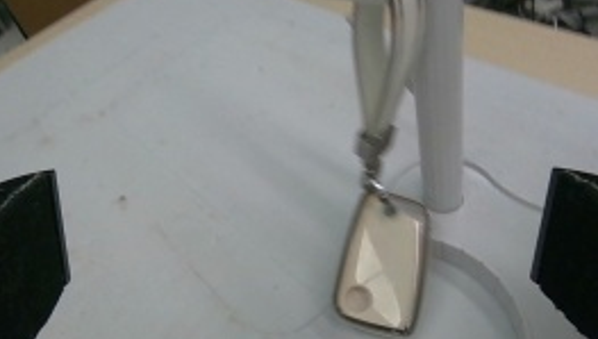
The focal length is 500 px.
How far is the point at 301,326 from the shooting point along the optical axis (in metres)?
0.251

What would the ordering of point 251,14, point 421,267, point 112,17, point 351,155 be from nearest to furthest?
point 421,267 < point 351,155 < point 251,14 < point 112,17

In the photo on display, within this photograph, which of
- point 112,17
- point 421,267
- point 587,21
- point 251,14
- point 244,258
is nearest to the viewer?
point 421,267

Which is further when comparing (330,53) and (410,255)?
(330,53)

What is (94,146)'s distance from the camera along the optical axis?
0.389 m

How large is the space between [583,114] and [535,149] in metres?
0.039

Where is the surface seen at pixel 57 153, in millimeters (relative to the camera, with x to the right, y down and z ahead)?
(-202, -13, 394)

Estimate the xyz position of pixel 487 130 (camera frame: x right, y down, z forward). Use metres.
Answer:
(0.113, -0.024, 0.314)

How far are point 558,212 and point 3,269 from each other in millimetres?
90

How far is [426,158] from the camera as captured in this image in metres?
0.244

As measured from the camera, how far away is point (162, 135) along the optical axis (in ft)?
1.246

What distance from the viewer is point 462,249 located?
248mm

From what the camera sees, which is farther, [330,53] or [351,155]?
[330,53]

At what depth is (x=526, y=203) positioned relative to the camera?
10.25 inches

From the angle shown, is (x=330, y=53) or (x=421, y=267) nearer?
(x=421, y=267)

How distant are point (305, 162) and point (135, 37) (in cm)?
28.3

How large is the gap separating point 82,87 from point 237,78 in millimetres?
163

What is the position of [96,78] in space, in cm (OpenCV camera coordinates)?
(-19.7, -8.9, 46.2)

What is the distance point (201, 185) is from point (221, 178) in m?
0.015

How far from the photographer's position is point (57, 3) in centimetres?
178.0

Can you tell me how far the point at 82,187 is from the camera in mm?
358

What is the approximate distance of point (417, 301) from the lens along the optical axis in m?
0.239

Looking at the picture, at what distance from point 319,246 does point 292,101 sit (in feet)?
0.441
